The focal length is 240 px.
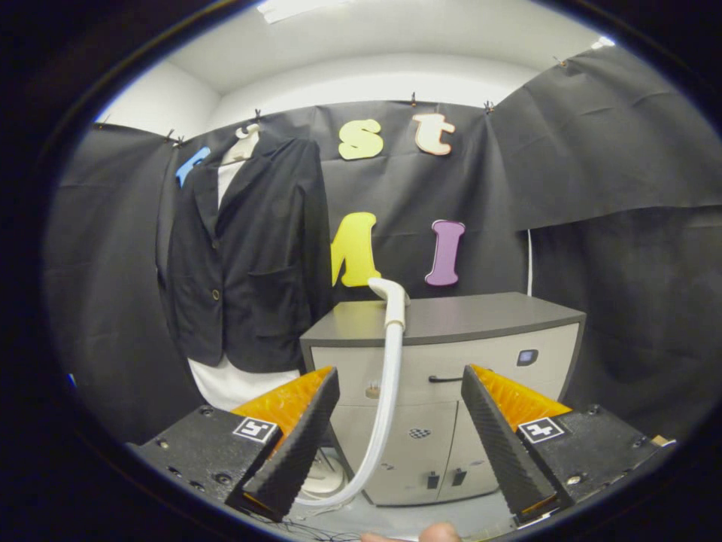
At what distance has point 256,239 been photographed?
46.8 cm

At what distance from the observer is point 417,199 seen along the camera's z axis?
0.915m

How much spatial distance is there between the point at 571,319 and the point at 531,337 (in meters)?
0.100

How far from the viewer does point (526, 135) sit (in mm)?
634

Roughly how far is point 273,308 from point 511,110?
120.7 cm

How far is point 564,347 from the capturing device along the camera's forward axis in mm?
322

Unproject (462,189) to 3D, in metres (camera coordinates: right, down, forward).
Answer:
(0.401, -0.391, 0.881)

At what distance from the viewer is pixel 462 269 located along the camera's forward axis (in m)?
0.938

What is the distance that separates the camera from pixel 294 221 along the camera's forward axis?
0.468 m

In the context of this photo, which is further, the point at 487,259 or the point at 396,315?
the point at 487,259

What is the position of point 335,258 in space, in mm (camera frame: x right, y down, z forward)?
(-98, -54, 928)

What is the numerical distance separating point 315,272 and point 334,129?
85.0 cm

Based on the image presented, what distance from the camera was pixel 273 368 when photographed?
444 millimetres

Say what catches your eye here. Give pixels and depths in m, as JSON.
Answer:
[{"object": "dark blazer", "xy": [248, 248], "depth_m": 0.467}, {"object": "grey cabinet", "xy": [435, 432], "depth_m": 0.363}]

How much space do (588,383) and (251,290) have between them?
1062 mm

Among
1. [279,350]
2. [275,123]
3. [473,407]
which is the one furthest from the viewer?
[275,123]

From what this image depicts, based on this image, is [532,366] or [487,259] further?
[487,259]

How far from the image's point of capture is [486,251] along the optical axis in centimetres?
88.8
